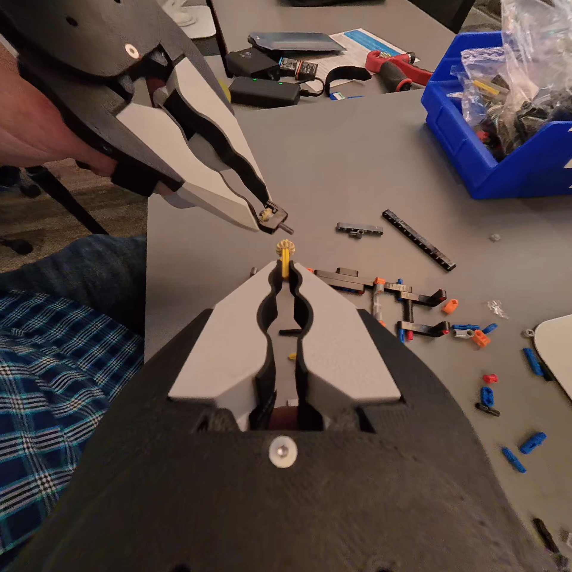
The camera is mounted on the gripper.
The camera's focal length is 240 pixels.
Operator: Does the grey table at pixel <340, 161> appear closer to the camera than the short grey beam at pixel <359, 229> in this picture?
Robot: no
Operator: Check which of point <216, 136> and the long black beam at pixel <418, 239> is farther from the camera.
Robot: the long black beam at pixel <418, 239>
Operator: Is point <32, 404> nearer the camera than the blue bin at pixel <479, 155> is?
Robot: yes
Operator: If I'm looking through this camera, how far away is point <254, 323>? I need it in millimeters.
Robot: about 87 mm
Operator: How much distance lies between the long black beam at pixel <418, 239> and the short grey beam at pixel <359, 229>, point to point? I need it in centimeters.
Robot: about 6.8 cm
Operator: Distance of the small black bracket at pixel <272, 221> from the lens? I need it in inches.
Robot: about 7.5 in
